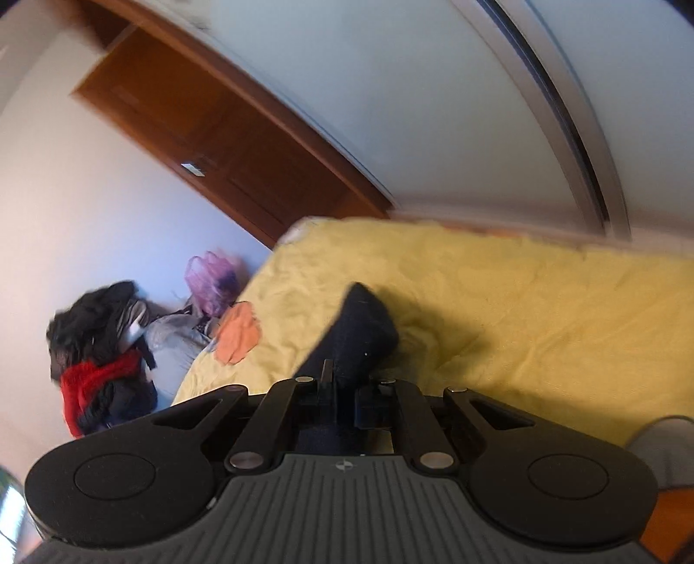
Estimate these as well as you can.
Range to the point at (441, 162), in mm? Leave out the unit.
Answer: 706
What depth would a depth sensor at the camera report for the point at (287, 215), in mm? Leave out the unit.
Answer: 2070
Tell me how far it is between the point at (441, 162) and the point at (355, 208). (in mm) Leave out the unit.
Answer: 1273
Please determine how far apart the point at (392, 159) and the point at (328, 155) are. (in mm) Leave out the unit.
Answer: 242
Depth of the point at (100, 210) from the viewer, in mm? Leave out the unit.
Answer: 1598
